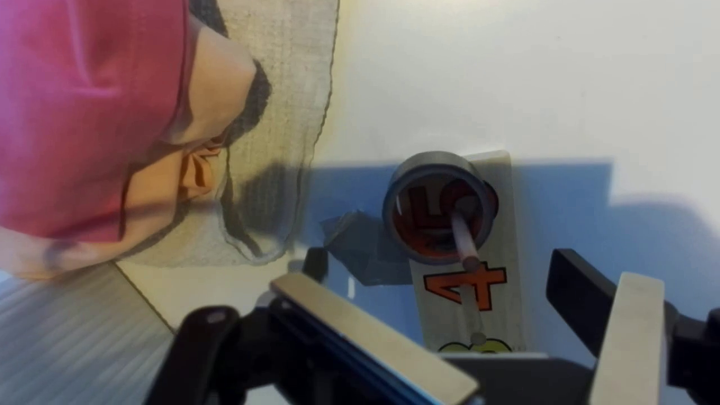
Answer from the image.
In this image, which is closer: the spot at (444,373) or the spot at (53,381)?
A) the spot at (444,373) B) the spot at (53,381)
A
How far does the wooden rack at (447,323) lie from the point of view of this shot?
A) 22.1 centimetres B) 15.6 centimetres
A
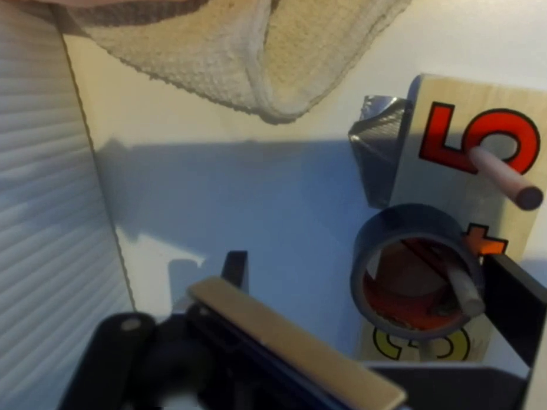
In this image, which is closer: the rack at (444,191) or the spot at (145,339)?
A) the spot at (145,339) B) the rack at (444,191)
A
How far does the spot at (233,278) lie from the point of view of this shot?
A) 53.8 centimetres B) 109.9 centimetres C) 26.3 centimetres D) 12.9 centimetres
D
